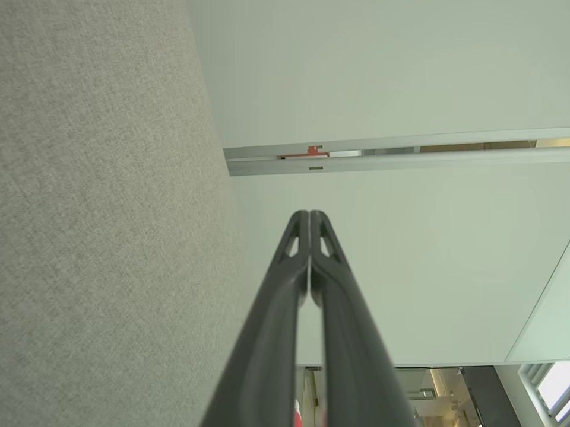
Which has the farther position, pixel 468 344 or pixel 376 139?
pixel 468 344

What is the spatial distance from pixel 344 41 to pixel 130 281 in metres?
0.615

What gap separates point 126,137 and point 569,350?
1.572m

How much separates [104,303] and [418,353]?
4.011ft

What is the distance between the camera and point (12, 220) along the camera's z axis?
137 mm

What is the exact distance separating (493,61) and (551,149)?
29.4cm

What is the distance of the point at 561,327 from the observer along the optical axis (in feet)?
3.165

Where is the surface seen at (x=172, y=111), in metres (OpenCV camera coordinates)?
(-0.106, -0.097, 0.273)

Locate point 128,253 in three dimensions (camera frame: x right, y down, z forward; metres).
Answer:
(-0.111, 0.028, 0.210)

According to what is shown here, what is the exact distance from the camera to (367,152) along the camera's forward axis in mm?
729

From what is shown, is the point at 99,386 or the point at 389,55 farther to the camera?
the point at 389,55

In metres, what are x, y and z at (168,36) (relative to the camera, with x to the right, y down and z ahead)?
(-0.112, -0.171, 0.275)

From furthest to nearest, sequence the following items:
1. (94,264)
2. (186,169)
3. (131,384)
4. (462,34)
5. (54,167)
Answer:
(462,34), (186,169), (131,384), (94,264), (54,167)

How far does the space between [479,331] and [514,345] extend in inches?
6.82

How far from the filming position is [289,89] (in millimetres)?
661

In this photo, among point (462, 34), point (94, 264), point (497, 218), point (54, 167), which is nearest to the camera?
point (54, 167)

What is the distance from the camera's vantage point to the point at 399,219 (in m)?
0.811

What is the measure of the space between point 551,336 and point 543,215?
1.819 ft

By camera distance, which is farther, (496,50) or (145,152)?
(496,50)

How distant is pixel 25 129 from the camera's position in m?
0.143

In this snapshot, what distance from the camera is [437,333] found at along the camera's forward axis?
3.453 ft

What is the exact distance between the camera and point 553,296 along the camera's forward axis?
89.8 cm

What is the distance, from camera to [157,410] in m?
0.237
